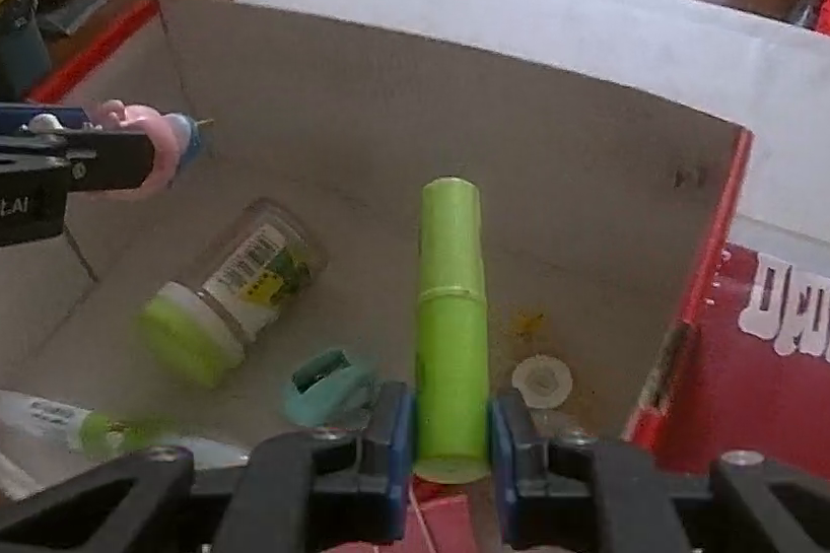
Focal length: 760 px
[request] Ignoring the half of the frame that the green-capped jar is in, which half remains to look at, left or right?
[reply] Right.
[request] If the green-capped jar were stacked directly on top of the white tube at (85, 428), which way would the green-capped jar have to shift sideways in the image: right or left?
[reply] Left.
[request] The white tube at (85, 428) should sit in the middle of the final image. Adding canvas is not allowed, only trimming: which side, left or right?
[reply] Right.
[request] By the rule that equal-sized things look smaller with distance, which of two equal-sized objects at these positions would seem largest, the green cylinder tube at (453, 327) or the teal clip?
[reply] The green cylinder tube.
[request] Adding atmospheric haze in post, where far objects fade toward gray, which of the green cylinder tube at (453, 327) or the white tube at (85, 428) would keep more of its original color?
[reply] The green cylinder tube.
